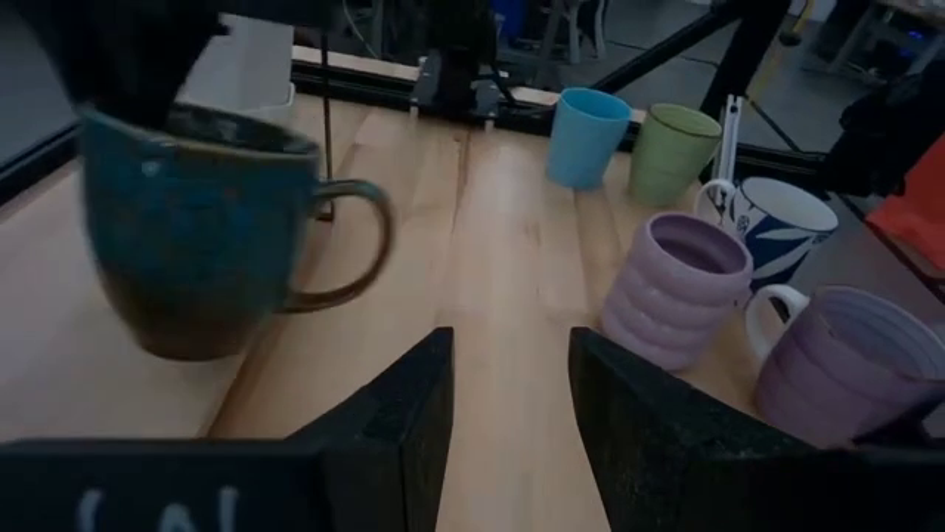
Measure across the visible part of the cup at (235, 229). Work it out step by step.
Physical size ≈ 11.7 cm
Opposite edges: (234, 115), (238, 351)
Size in the image = √((238 − 234)² + (351 − 115)²) = 236 px
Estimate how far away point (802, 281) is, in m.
0.529
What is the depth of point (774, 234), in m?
0.409
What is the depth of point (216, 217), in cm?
18.3
